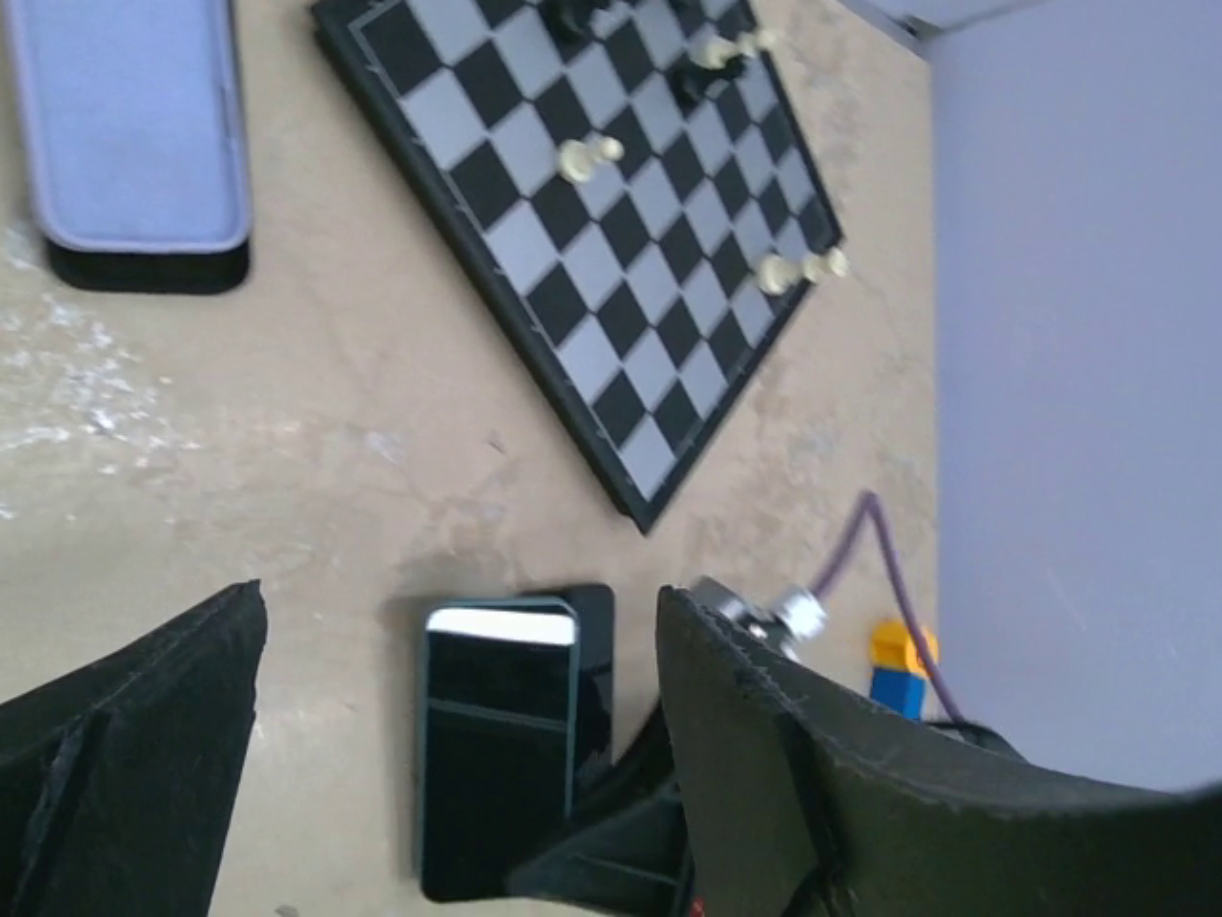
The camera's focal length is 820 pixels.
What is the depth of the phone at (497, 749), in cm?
40.7
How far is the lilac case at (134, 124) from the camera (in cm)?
30.0
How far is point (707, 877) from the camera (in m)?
0.111
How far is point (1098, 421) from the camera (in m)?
0.705
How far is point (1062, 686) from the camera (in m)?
0.729
